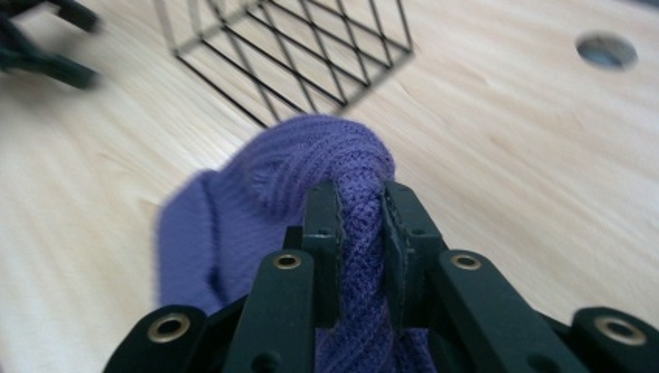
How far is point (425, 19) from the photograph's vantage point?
35.8 cm

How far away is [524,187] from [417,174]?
7.9cm

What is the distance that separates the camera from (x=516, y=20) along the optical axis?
345mm

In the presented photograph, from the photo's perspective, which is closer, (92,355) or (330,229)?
(330,229)

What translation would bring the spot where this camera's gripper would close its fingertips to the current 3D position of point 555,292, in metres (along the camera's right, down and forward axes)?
(0.135, 0.061, 0.100)

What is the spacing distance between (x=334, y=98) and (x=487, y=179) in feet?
0.480

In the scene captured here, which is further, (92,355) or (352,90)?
(352,90)

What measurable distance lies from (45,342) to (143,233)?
8.9cm

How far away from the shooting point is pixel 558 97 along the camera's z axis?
11.44 inches

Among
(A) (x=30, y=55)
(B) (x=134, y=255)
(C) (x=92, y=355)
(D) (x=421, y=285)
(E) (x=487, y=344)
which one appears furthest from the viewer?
(A) (x=30, y=55)

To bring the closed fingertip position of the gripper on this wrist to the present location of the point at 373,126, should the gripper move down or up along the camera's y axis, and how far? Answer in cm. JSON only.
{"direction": "up", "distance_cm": 5.8}

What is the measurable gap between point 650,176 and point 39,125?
0.524 metres

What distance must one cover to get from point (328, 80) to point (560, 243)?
23.1 centimetres

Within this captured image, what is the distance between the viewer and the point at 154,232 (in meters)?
0.257

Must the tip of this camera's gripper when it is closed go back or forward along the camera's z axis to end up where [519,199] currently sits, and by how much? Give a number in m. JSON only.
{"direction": "forward", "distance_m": 0.134}

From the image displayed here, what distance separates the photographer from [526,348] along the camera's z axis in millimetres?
48

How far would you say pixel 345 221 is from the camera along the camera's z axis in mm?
100

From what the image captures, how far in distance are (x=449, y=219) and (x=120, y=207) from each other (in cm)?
25.7

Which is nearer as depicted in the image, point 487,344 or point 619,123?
point 487,344

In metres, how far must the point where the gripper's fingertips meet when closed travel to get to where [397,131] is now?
0.188

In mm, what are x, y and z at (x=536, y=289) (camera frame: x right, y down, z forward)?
(133, 66, 215)

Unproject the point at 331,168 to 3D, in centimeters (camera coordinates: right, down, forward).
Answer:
(0.1, -0.7, 13.5)

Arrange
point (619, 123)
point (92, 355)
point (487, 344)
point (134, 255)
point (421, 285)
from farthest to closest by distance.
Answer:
point (619, 123) → point (134, 255) → point (92, 355) → point (421, 285) → point (487, 344)

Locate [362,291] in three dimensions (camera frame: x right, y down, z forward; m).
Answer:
(0.009, 0.028, 0.090)

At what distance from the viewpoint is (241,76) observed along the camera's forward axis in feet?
1.103

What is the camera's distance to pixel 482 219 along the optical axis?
0.241 m

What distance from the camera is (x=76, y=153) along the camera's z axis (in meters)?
0.303
